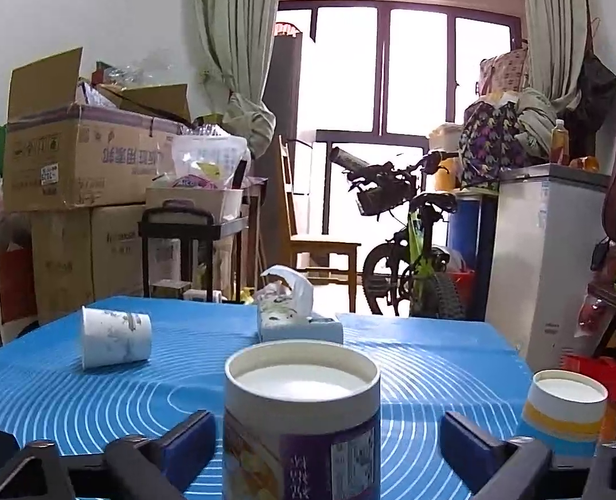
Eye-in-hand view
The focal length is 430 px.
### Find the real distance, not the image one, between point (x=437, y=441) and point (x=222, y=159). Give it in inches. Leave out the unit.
33.8

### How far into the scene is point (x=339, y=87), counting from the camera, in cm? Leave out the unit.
306.4

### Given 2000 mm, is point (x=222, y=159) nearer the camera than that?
yes

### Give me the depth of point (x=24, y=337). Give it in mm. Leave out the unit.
501

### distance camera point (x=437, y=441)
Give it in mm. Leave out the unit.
303

